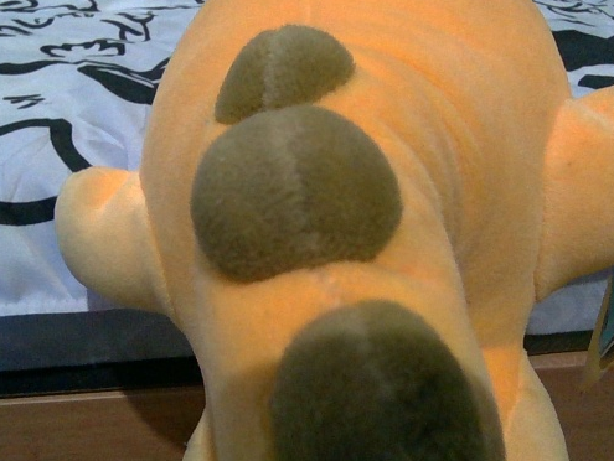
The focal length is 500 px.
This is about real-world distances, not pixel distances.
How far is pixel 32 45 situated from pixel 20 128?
212mm

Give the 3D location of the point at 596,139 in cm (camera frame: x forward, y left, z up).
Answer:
(11.4, -6.5, 2.1)

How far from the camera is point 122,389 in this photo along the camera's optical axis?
0.811 ft

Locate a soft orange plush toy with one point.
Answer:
(385, 212)

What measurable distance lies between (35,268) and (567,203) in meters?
0.188

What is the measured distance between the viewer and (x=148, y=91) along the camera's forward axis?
0.944 ft

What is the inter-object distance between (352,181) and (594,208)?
71 mm

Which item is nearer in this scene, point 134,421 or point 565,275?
point 565,275

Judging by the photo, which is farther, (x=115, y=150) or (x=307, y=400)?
(x=115, y=150)

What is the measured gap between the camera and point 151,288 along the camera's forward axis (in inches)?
4.61

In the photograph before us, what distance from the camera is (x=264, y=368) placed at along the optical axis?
0.074 metres

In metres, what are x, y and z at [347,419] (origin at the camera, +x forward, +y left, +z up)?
(0.065, -0.005, -0.025)

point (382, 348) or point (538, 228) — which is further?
point (538, 228)

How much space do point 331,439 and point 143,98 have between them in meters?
0.252

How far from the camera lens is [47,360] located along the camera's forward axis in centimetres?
23.4

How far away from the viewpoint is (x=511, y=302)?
0.374 ft

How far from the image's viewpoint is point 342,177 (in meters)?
0.070

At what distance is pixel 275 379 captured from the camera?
72 millimetres
